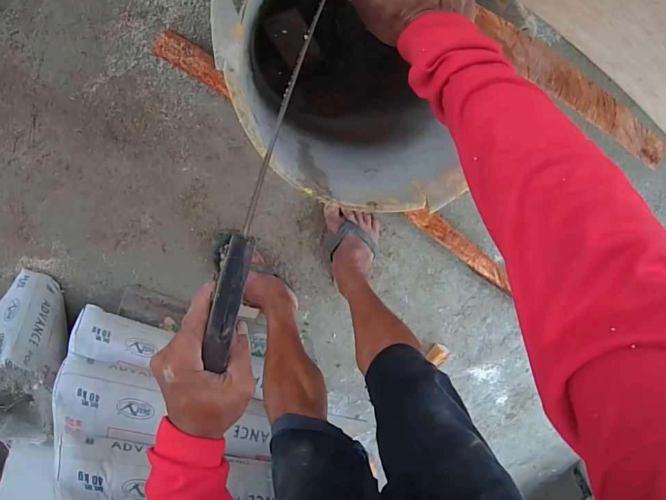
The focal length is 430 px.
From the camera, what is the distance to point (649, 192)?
1.005 meters

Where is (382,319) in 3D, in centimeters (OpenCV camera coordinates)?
(8.7, 12.2, 73.3)

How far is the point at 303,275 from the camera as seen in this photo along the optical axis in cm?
95.5

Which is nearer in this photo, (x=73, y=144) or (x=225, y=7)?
(x=225, y=7)

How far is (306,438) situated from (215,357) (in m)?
0.326

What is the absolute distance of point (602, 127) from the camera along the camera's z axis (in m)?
0.393

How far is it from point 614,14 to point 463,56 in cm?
60.6

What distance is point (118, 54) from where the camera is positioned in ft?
2.093

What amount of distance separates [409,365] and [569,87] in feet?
1.420

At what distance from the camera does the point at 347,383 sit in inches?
45.49

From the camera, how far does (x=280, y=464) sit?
55.5 cm

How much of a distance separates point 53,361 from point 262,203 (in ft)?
1.833

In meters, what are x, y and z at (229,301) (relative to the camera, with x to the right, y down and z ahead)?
(-0.073, 0.036, 0.292)

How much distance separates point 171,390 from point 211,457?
0.073m

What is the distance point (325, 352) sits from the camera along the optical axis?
42.90 inches

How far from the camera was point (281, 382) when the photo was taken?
694mm

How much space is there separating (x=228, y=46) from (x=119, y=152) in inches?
20.08

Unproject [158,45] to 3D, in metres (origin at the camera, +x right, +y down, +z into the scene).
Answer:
(-0.304, -0.355, 0.631)

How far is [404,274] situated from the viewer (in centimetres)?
100.2
